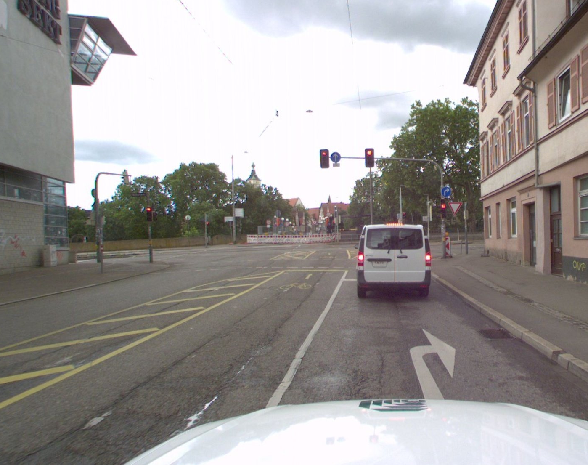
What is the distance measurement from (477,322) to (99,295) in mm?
11269

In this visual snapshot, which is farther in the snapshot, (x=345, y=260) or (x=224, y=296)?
(x=345, y=260)

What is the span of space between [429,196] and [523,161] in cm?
3898

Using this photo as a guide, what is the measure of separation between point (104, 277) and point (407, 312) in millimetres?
15748

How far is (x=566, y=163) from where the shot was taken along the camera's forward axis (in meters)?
11.0

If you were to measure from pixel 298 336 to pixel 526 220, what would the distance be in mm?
12681

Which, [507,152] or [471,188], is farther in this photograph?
[471,188]

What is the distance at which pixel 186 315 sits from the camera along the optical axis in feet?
29.7

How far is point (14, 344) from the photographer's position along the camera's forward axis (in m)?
7.52

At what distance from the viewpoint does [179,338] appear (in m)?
7.08

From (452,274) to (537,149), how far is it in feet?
17.7

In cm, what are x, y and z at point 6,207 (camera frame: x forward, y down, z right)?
(2266, -110, -1279)

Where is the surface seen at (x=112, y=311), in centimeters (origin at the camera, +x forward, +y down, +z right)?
(1029, 177, -386)

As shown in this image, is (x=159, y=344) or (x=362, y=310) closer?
(x=159, y=344)

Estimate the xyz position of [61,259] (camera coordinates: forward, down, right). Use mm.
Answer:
(27158, 1617, -12761)

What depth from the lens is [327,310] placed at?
8780mm

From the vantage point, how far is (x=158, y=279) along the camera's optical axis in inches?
696

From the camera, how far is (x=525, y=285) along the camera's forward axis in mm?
10521

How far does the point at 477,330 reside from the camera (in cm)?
637

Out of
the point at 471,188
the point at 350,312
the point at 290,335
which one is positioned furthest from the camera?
the point at 471,188

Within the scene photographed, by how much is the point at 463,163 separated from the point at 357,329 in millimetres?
46324

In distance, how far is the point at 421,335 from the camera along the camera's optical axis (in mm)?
6190

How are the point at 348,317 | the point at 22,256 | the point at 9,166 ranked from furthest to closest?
the point at 22,256, the point at 9,166, the point at 348,317
